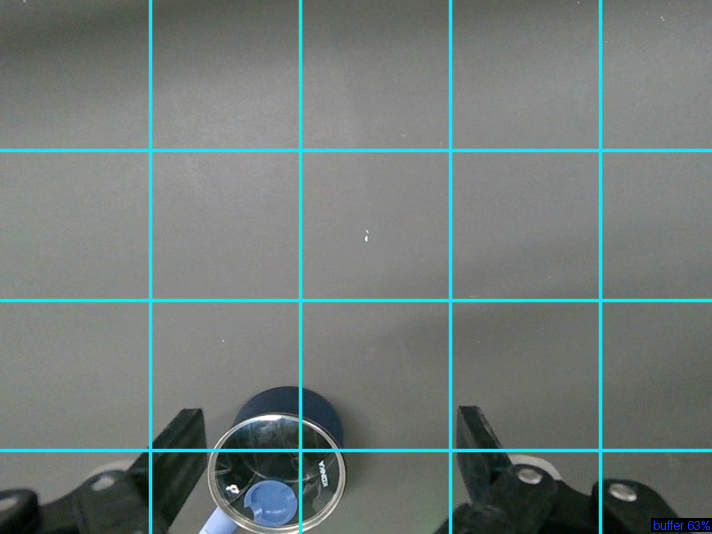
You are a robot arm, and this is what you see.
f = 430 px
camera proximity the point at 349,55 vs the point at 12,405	the point at 349,55
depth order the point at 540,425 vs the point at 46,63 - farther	the point at 540,425
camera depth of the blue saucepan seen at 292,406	55.8 cm
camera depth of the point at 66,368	58.6 cm
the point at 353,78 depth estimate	52.2 cm
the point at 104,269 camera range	56.1 cm
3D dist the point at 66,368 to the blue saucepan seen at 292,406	31.9 cm
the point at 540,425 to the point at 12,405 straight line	74.4 cm
